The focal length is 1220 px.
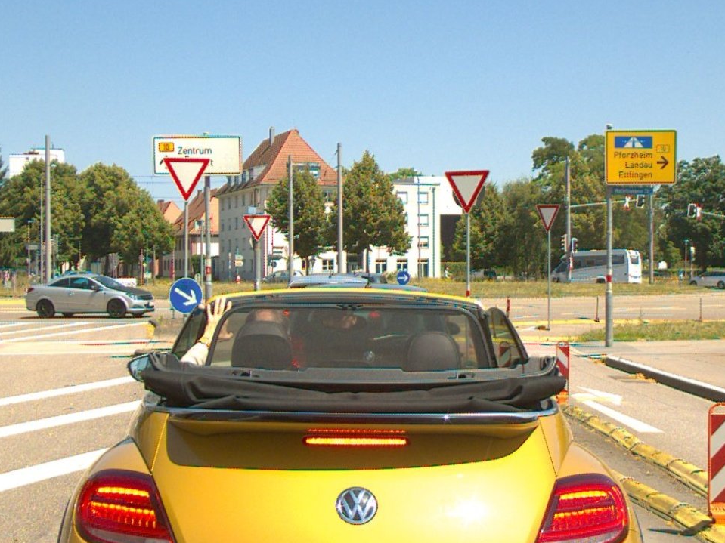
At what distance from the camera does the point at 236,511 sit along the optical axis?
10.7 feet

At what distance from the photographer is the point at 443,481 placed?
11.1 feet

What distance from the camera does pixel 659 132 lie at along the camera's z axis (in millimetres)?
25757

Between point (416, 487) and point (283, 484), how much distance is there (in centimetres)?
36

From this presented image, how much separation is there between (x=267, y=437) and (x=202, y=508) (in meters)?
0.29

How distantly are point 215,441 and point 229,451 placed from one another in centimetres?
6

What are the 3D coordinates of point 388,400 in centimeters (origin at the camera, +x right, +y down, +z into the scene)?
(8, 38, 373)

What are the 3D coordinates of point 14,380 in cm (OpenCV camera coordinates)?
(-514, 153, 1802)

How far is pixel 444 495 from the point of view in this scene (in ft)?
10.9

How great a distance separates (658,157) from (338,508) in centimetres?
2356

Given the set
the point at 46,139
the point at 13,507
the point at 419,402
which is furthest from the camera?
the point at 46,139

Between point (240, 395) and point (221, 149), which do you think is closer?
point (240, 395)

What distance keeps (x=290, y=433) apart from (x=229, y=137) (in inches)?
882

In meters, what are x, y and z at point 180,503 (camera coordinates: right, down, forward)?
(-0.50, 0.60, 3.33)

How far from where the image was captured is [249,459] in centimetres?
341

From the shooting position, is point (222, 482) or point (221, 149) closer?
point (222, 482)

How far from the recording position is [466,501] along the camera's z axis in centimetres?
330

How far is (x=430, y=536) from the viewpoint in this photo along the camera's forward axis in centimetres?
322

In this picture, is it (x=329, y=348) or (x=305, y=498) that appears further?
(x=329, y=348)

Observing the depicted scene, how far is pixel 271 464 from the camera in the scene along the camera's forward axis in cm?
339

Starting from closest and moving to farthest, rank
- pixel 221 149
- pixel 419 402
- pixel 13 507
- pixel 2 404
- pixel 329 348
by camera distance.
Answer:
1. pixel 419 402
2. pixel 329 348
3. pixel 13 507
4. pixel 2 404
5. pixel 221 149

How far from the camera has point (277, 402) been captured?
3.64m

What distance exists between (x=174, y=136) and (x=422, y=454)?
22.5 metres
